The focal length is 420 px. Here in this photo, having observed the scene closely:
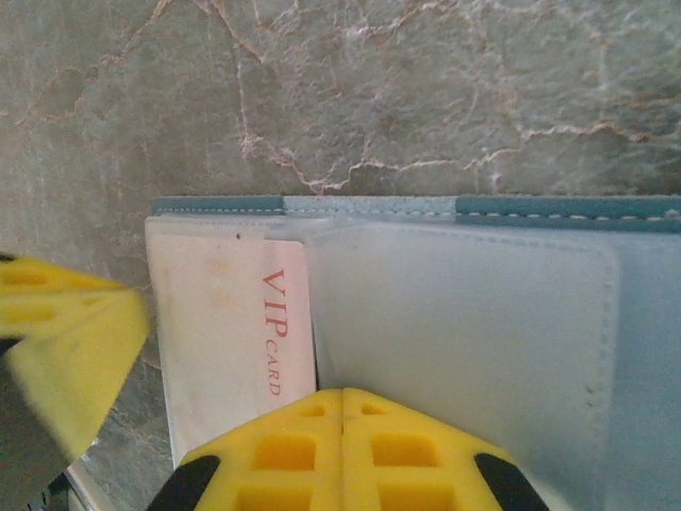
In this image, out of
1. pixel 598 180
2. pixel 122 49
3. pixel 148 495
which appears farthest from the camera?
pixel 148 495

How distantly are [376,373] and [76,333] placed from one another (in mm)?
69

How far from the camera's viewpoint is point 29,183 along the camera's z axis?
0.210 meters

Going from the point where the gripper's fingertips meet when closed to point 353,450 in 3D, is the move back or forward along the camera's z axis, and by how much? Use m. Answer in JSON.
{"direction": "back", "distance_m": 0.028}

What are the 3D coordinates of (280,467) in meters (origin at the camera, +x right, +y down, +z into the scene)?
(-0.011, 0.038, 0.073)

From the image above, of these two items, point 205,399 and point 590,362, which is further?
point 205,399

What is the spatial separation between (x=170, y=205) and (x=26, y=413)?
68 mm

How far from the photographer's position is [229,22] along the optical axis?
0.103 meters

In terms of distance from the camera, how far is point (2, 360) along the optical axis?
0.082 m

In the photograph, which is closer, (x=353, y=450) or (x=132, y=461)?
(x=353, y=450)

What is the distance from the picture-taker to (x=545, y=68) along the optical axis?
63 millimetres

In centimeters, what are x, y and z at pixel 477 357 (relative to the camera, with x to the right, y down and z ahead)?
(2.3, 1.8, 7.2)

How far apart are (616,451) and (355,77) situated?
0.079 meters

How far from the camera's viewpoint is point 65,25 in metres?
0.157

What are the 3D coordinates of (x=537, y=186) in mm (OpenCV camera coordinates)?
(31, -10, 66)

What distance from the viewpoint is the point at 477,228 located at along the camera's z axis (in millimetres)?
70

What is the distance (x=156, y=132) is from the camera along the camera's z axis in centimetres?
13.1

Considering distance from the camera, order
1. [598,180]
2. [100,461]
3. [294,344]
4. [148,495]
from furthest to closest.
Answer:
[100,461] → [148,495] → [294,344] → [598,180]

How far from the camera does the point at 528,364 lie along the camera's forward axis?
0.068m

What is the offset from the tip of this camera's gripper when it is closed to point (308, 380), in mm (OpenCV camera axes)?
(-9, -6, 1)

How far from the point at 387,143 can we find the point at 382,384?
49 millimetres

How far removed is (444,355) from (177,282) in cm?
7.6

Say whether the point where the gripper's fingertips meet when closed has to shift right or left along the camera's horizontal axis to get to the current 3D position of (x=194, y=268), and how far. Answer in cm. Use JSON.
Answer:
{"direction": "left", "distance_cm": 4.0}

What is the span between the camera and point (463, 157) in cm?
7.3

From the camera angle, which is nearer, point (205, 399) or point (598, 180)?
point (598, 180)

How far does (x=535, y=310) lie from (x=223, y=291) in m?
0.072

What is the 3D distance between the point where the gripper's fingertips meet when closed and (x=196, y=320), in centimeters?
4.8
